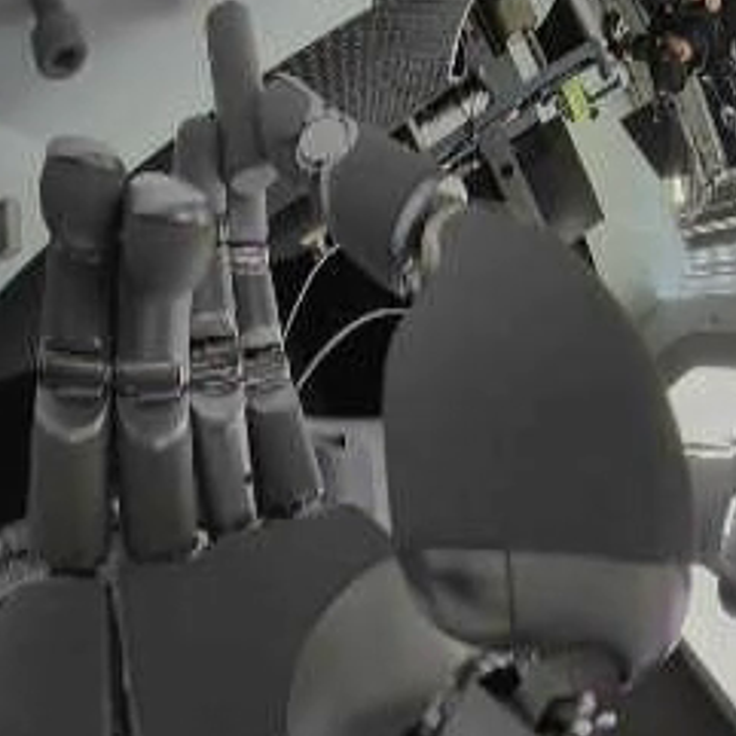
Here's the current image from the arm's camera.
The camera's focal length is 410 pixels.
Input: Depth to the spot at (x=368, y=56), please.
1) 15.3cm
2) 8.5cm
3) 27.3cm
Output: 3
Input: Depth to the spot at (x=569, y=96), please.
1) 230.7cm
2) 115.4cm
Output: 2
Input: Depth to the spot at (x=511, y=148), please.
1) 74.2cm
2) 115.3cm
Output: 2
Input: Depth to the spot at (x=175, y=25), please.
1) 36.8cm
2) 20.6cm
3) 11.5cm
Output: 3
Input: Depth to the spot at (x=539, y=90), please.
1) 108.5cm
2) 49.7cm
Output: 1
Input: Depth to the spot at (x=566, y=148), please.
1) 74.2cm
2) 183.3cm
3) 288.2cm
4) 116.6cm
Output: 4
